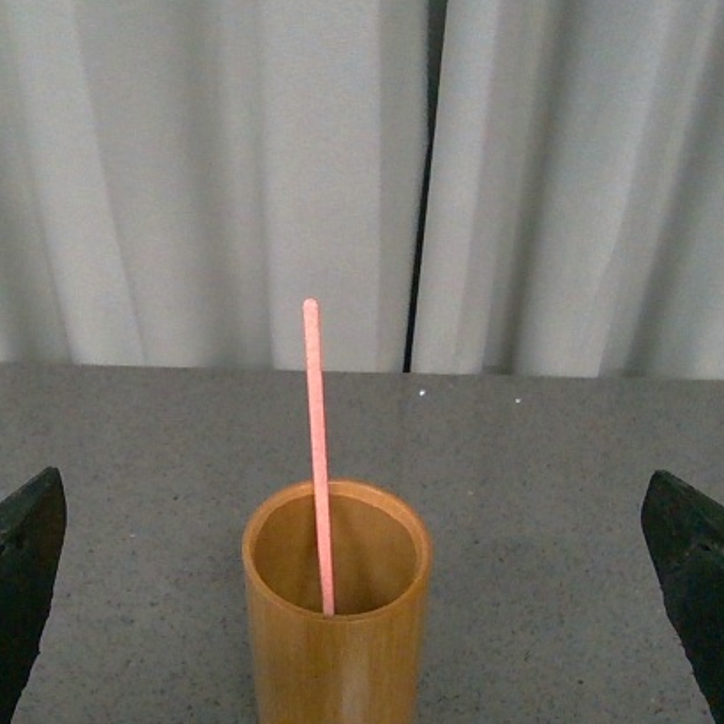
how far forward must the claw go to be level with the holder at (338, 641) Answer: 99mm in the pointing direction.
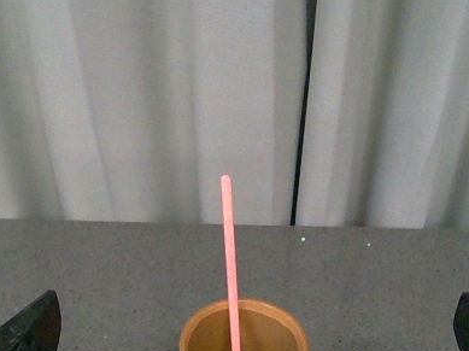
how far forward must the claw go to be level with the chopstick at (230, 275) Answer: 171mm in the pointing direction.
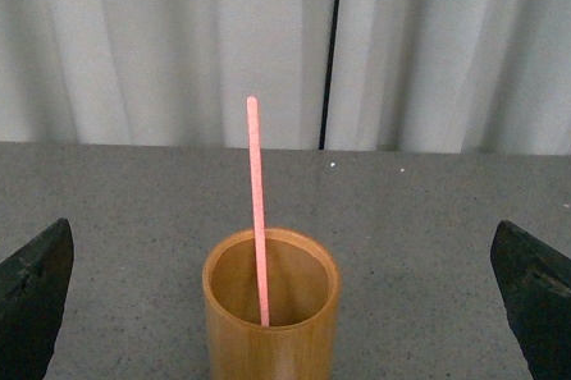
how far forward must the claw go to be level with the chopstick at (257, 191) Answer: 174mm in the pointing direction.
